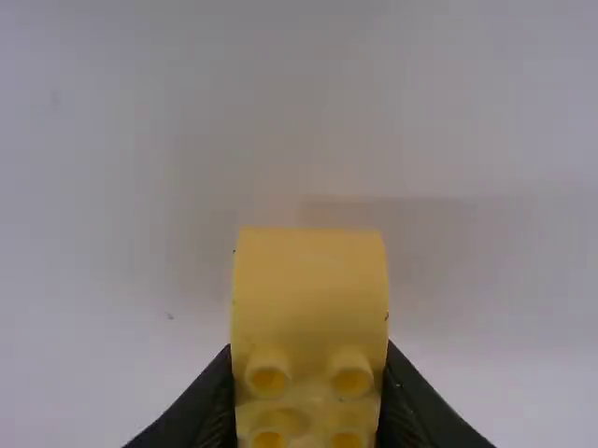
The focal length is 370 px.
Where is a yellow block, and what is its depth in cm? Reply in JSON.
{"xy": [310, 338], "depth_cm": 7.2}
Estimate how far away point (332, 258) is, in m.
0.08
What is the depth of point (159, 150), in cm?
8.7
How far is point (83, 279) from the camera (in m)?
0.10
